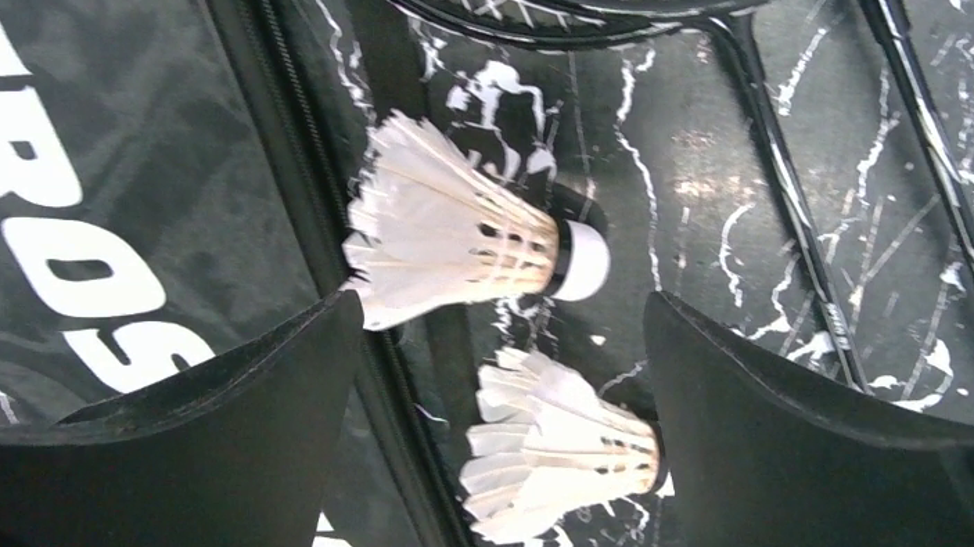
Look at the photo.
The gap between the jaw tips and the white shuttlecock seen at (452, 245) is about 0.03 m.
